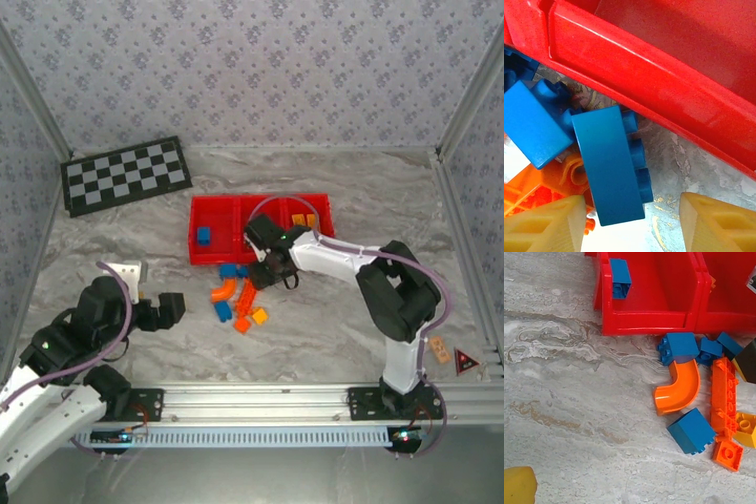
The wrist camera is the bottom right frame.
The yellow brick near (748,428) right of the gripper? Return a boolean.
True
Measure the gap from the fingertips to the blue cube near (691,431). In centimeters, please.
18.5
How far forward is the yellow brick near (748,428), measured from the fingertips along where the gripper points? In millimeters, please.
189
